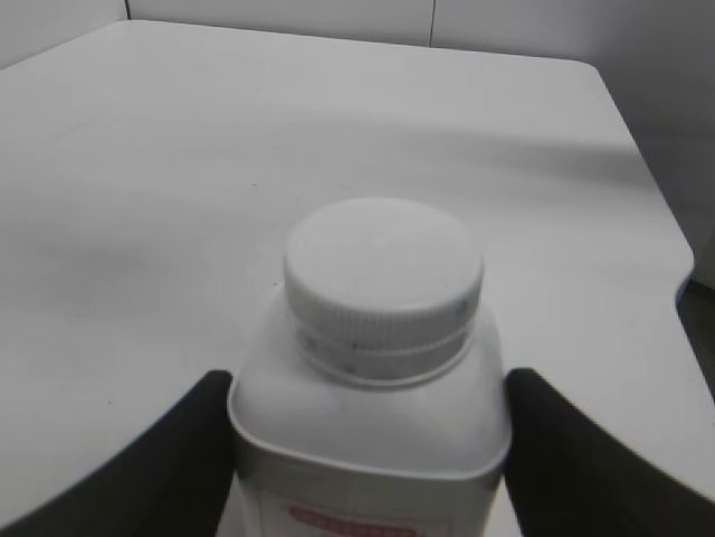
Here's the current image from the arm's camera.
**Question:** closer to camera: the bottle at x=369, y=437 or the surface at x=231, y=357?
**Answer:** bottle at x=369, y=437

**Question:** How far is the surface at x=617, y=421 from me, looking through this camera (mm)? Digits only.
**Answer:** 220

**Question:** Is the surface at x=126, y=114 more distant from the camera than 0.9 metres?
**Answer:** No

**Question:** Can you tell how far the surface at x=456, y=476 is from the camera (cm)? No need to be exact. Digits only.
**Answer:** 10

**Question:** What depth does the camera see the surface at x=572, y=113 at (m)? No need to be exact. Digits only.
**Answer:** 0.48

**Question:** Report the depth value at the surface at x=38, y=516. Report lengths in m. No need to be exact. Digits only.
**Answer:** 0.07

